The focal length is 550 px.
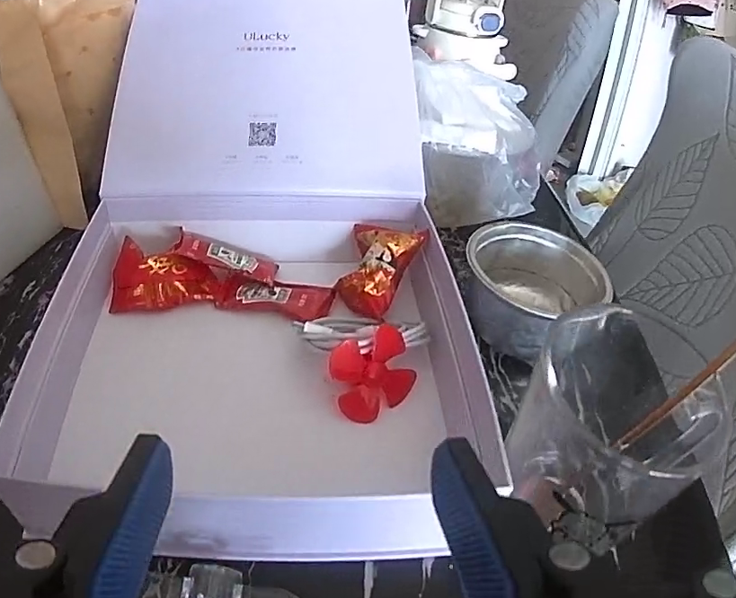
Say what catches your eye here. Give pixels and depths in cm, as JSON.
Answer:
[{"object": "box", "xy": [34, 417], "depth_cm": 23.2}]

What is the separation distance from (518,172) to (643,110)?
1918mm

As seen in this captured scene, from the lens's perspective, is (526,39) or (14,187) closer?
(14,187)

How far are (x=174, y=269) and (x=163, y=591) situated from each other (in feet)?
0.653

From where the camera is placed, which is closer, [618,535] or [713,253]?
[618,535]

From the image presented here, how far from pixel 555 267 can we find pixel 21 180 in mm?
405

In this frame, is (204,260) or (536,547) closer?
(536,547)

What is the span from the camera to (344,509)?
0.673 ft

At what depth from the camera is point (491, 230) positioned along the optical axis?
0.362m

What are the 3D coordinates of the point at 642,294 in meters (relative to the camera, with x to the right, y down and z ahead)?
(0.279, -0.004, 0.511)

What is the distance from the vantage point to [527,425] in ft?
0.679

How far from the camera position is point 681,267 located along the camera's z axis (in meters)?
0.477

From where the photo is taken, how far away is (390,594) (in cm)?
22.7

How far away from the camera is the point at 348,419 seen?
11.71 inches

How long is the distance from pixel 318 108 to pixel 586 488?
304 mm

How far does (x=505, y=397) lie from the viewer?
1.070ft

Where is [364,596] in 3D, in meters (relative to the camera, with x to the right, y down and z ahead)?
(0.002, 0.135, 0.225)

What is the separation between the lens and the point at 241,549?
225 mm
